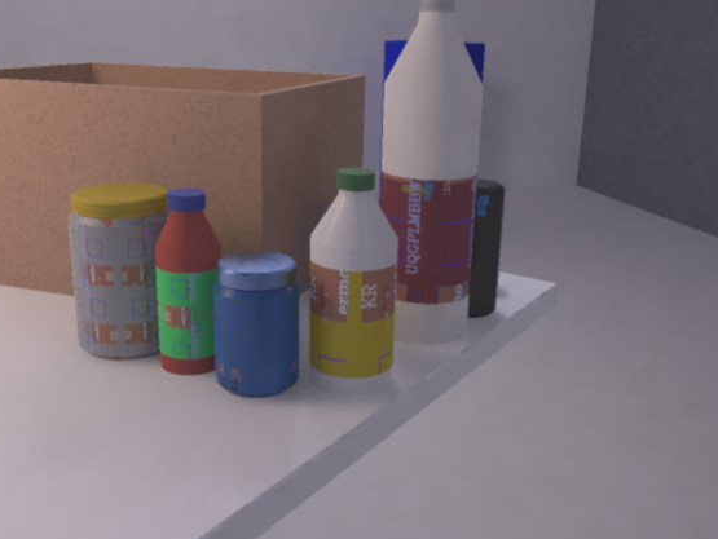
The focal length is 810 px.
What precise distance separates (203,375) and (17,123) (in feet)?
1.14

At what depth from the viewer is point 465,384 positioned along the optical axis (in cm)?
207.3

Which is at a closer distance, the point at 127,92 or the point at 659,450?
the point at 127,92

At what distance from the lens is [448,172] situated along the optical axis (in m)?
0.70

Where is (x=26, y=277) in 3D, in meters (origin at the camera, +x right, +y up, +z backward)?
(-0.356, -0.008, -0.865)

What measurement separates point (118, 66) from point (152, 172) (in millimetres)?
378

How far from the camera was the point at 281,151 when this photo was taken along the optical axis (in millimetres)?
778

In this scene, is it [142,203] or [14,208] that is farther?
[14,208]

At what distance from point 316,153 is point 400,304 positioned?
0.707 ft

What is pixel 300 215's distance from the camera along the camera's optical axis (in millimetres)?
846

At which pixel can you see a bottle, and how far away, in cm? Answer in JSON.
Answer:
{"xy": [186, 285], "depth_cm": 65.0}

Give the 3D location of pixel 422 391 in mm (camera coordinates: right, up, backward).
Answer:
(53, -102, -680)

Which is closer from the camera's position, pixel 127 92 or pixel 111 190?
pixel 111 190

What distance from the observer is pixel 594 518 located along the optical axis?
5.024 feet

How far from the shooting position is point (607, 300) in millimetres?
2722

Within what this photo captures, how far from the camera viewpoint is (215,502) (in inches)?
19.78

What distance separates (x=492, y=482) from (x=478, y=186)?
3.309 ft

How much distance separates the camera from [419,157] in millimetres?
699

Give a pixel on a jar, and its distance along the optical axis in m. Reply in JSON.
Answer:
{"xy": [117, 268], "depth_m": 0.668}
